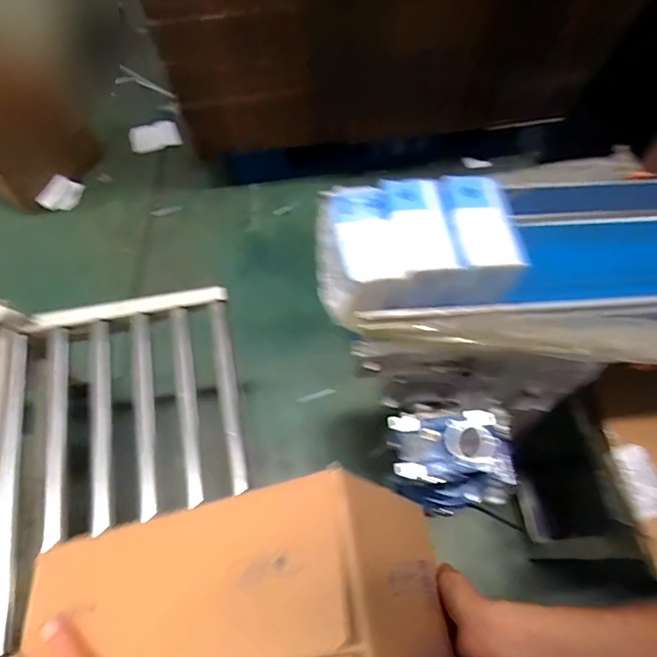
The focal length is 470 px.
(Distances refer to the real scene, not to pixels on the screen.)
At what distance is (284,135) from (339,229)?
1.169 metres

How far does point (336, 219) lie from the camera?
1.652 feet

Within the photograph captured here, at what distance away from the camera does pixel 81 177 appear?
5.251 ft

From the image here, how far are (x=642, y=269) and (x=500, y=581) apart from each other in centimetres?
73.4

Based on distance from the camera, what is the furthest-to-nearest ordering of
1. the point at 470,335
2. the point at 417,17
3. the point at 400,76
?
the point at 400,76 → the point at 417,17 → the point at 470,335

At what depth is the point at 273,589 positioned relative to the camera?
13.47 inches

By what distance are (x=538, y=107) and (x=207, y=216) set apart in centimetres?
112.5

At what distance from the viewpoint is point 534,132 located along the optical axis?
165.7 centimetres

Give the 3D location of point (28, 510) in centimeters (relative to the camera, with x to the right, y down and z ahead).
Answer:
(-51.0, 31.1, 80.9)

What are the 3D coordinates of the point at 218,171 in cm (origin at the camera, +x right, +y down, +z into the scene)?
(-37.4, -53.3, 163.2)

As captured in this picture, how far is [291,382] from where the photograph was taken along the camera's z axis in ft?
4.598

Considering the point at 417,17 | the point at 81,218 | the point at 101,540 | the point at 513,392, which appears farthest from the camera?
the point at 81,218

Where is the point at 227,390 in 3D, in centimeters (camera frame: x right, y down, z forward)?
(-18.3, 11.4, 86.0)

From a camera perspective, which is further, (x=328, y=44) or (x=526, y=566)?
(x=328, y=44)

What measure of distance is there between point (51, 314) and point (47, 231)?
2.901 ft

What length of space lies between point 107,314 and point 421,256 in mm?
679

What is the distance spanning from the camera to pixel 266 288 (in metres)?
1.635

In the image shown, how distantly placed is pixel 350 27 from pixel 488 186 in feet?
3.231

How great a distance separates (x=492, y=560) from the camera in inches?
41.45

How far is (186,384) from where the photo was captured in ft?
2.832

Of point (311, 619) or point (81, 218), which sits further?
point (81, 218)

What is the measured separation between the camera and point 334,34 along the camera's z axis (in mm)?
1270
